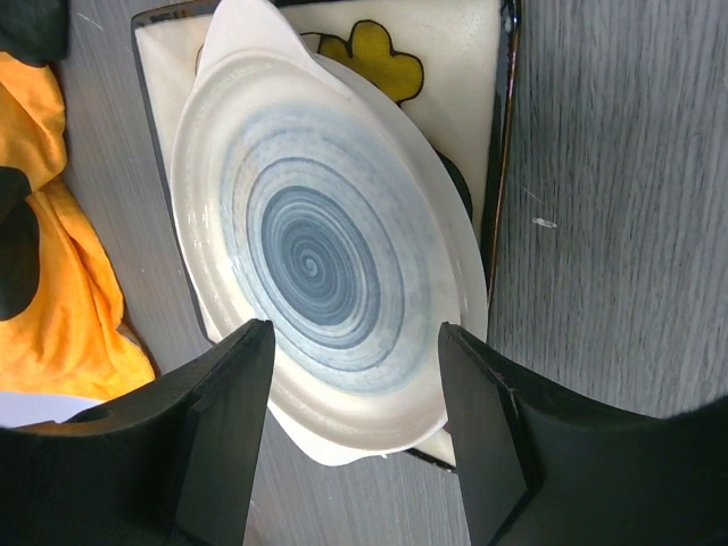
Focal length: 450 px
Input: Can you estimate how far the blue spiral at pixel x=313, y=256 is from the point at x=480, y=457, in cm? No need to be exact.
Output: Around 13cm, point to point.
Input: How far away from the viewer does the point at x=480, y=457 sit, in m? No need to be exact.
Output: 0.10m.
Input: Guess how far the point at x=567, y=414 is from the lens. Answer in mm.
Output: Looks like 72mm.
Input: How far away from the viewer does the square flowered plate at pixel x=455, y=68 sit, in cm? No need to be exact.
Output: 15cm.
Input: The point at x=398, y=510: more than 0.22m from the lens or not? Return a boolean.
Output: True
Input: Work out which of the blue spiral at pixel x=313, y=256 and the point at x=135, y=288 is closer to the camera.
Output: The blue spiral at pixel x=313, y=256, it seems.
